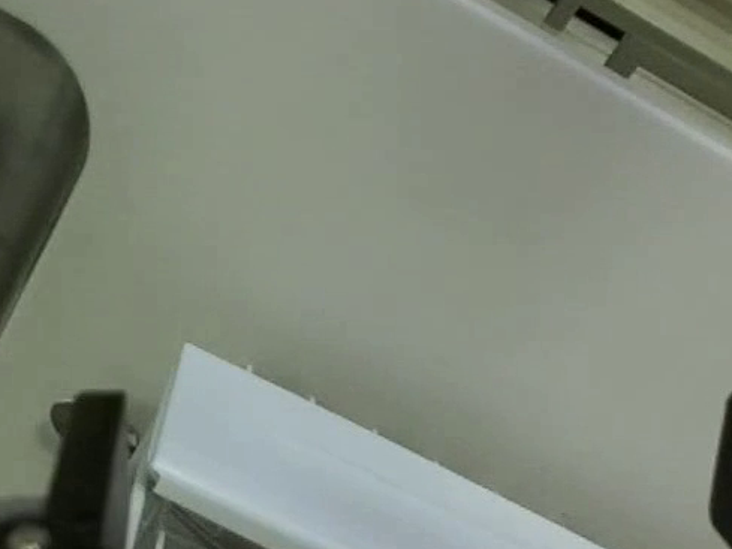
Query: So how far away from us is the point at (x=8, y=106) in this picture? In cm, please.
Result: roughly 57.4 cm
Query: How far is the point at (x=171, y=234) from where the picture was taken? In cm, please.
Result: roughly 49.9 cm
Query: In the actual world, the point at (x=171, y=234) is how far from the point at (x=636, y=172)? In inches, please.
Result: roughly 8.1 in
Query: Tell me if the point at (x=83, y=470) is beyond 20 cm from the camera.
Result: no
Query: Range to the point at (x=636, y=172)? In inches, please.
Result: roughly 19.4 in
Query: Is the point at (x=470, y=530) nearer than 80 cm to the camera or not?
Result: yes
